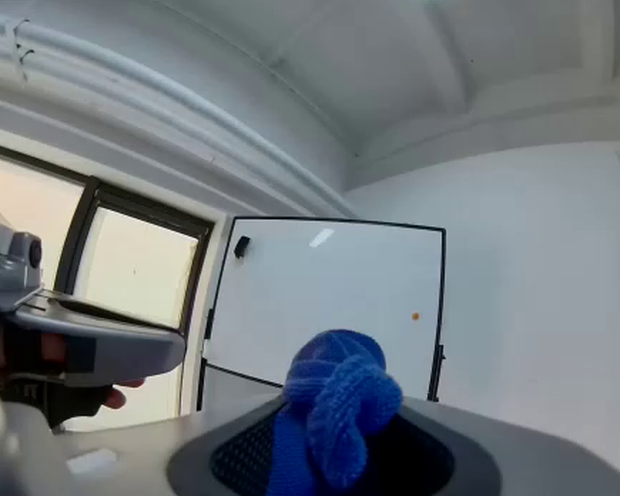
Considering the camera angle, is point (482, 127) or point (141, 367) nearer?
point (141, 367)

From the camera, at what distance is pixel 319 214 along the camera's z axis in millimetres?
1796

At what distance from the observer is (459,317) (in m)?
1.07

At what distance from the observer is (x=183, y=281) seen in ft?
5.24

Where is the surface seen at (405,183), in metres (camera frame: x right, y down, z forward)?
(0.805, -0.579, 1.742)

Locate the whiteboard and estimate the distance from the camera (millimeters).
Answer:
(324, 301), 1033 millimeters

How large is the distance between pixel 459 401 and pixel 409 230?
104.1 centimetres

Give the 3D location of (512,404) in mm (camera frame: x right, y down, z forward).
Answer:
(1065, 789, 654)

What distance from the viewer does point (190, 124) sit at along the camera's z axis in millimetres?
1118

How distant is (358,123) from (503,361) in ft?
8.74

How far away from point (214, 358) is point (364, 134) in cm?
275.4

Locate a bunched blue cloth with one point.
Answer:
(329, 422)

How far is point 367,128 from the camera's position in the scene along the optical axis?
2.42 m

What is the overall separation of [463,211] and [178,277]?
7.093 ft

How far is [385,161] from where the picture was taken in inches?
85.66

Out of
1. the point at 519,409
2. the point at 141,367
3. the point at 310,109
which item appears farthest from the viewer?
the point at 310,109

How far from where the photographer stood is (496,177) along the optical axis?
3.804ft

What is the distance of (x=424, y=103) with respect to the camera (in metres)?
1.91
